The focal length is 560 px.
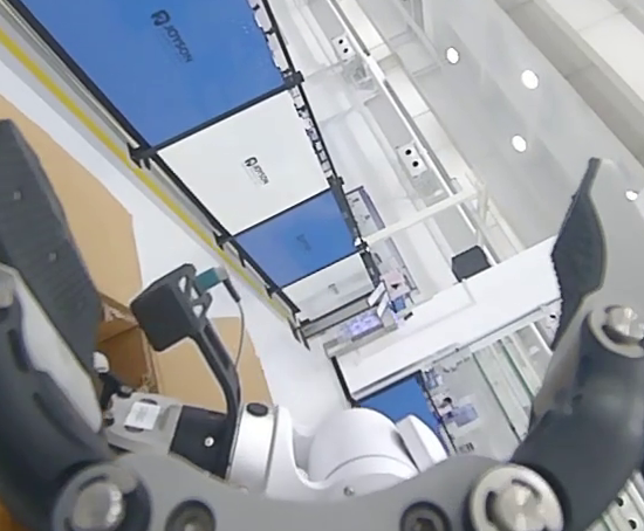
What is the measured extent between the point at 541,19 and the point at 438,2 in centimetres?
165.6

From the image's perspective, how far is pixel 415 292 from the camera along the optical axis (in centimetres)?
695.1

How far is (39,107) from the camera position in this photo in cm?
239.2

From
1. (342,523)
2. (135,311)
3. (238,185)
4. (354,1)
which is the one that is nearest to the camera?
(342,523)

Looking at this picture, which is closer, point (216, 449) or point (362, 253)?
point (216, 449)

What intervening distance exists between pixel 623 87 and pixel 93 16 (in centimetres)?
462.8

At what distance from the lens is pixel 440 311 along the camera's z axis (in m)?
6.38

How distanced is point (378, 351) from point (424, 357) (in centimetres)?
50.5

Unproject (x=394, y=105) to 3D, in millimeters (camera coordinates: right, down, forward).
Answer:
(990, -2129, 7355)

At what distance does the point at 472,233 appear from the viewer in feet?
24.23

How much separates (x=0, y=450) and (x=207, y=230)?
4534 millimetres

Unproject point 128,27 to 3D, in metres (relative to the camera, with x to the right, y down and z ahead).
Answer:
(-0.984, -1.185, 2.624)

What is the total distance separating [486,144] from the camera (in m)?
7.21

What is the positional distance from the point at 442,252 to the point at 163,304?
7.03 metres

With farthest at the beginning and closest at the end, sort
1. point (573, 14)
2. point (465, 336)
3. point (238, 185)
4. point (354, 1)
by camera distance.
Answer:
point (354, 1)
point (465, 336)
point (573, 14)
point (238, 185)

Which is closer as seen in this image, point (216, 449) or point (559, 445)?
point (559, 445)

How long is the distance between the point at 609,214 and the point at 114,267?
47.8 cm

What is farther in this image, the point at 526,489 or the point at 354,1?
the point at 354,1

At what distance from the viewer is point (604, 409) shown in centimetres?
7.7

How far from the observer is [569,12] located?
201.46 inches

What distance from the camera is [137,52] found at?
278.8cm

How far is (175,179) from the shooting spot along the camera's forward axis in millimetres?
3829

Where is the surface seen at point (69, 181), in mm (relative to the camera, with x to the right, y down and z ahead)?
(-217, -69, 470)
